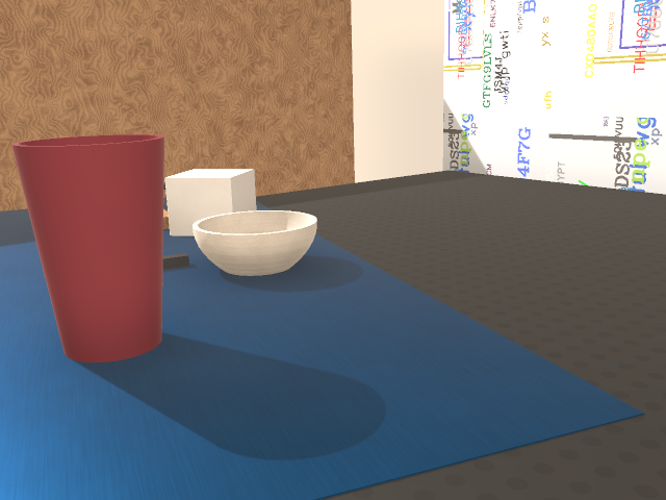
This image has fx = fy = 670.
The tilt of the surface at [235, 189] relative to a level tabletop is 90°.
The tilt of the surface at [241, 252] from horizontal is 68°.
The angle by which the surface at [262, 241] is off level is 82°.
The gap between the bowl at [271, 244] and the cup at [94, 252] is 3.5 in.
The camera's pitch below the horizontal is 14°.
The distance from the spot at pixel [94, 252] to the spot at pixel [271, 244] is 6.3 in.
